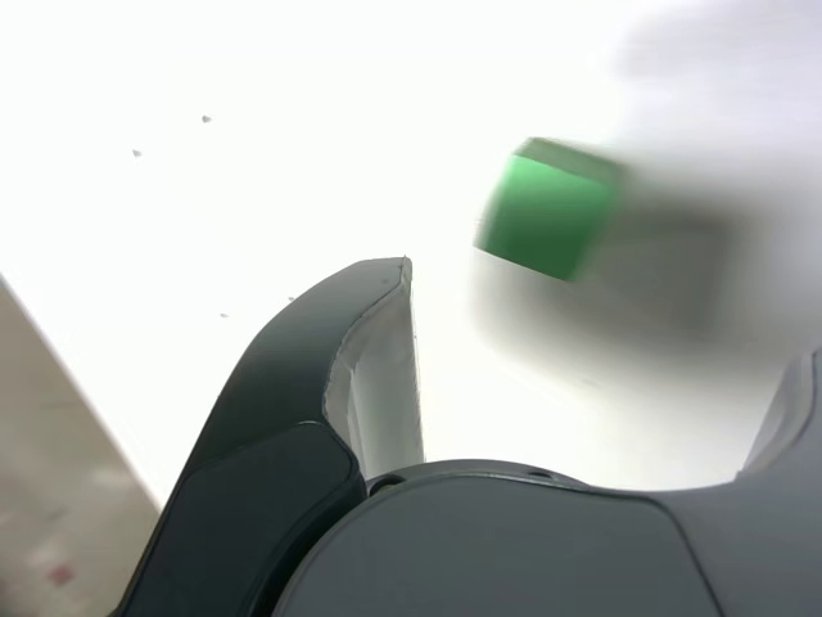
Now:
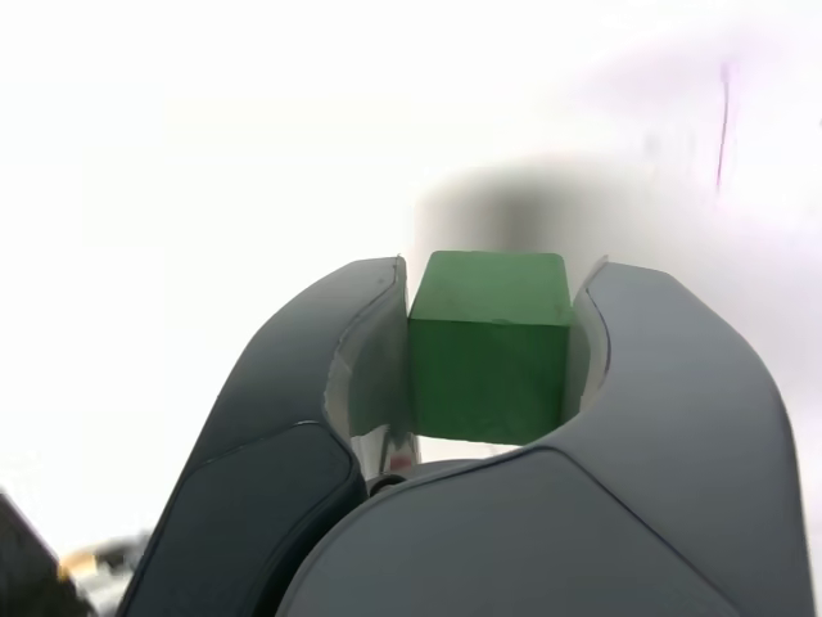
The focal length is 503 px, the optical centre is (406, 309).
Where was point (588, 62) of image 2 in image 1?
out of view
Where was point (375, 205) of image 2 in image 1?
[555, 402]
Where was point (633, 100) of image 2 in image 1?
out of view
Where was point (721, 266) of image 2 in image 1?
out of view
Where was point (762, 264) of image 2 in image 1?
out of view
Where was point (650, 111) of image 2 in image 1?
out of view
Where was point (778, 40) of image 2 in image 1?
out of view
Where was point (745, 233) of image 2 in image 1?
out of view
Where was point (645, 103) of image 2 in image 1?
out of view
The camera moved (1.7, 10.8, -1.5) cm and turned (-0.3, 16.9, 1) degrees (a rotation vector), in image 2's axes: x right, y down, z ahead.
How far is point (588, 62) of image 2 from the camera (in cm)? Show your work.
Same point in image 1: out of view, so can't triangulate
Depth ≈ 25.0 cm
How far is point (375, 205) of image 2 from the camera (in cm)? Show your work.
Same point in image 1: (555, 402)
Lens distortion: small
Corrected for the turn = (555, 402) rotated by (0.3, -16.9, -1) degrees = (404, 394)
Parallax in y = 394 - 205 = 189 px
Pixels from centre = 394 - 309 = 85 px
Depth = (focal length · move down - pixels from centre · move ahead) / parallax = (503 · 10.8 - 85 · (-1.5)) / 189 = (5432.4 - (-127.5)) / 189 = 5559.9 / 189 = 29.4 cm
